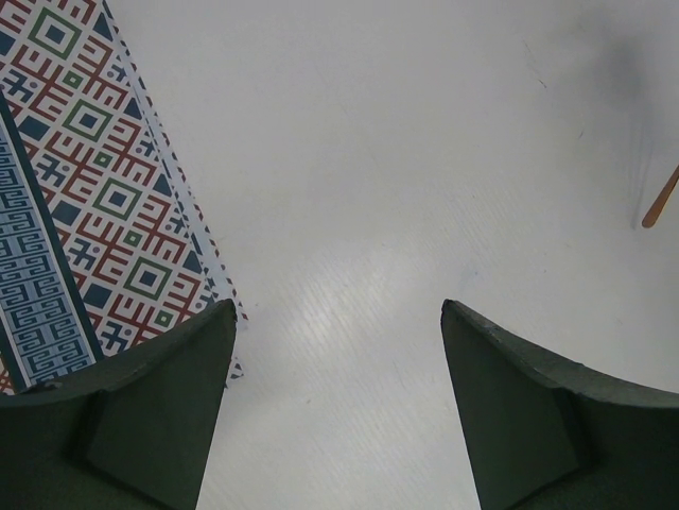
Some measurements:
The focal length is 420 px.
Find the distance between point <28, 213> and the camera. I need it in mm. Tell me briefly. Its depth is about 271 mm.
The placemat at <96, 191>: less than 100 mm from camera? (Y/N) N
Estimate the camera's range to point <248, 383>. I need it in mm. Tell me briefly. About 308 mm.
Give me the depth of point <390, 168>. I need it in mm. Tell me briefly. Its depth is about 369 mm.
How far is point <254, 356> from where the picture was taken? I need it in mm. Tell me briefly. Roughly 312 mm.
